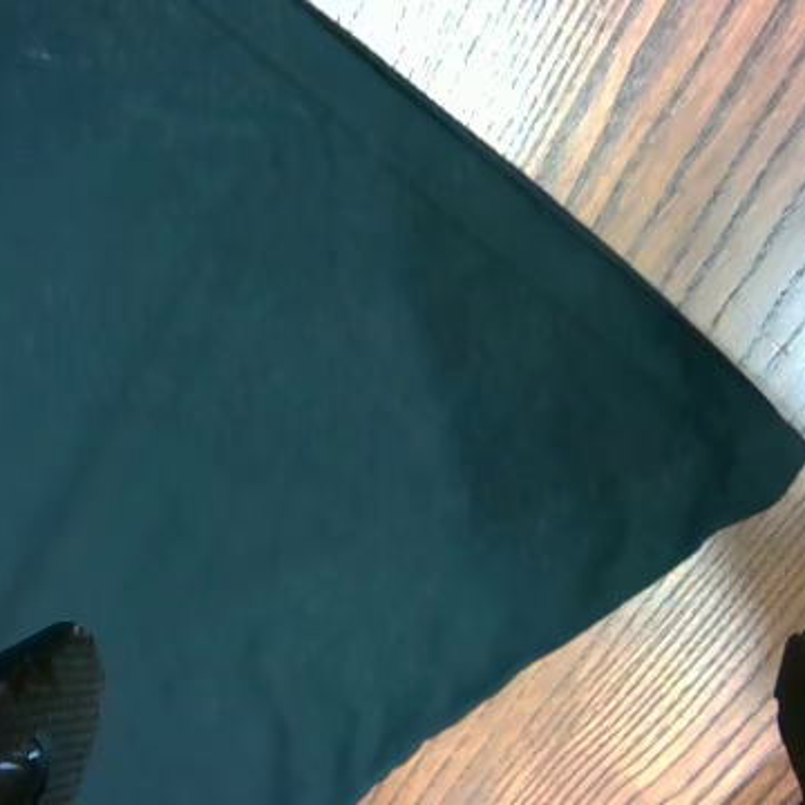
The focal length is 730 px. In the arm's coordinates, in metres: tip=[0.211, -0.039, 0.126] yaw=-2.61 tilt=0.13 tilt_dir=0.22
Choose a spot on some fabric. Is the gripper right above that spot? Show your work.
Fabric: at (209, 383)
Going straight down, the gripper lands at: (496, 347)
Gap right in the image: about -0.093 m
Gap up in the image: about -0.017 m
Image right, in the arm's axes = (cos(yaw), sin(yaw)) = (cos(-2.61), sin(-2.61)) = (-0.862, -0.507)
Image up, in the arm's axes = (-sin(yaw), cos(yaw)) = (0.507, -0.862)
Move = gap right * image right + gap up * image up = -0.093 * (-0.862, -0.507) + (-0.017) * (0.507, -0.862) = (0.072, 0.062) m
Goal = tip + move = (0.211, -0.039) + (0.072, 0.062) = (0.283, 0.023) m
Length of the move = sqrt(0.072^2 + 0.062^2) = 0.095 m
Lined up (within 0.02 m)? 0.095 >= 0.02, so no
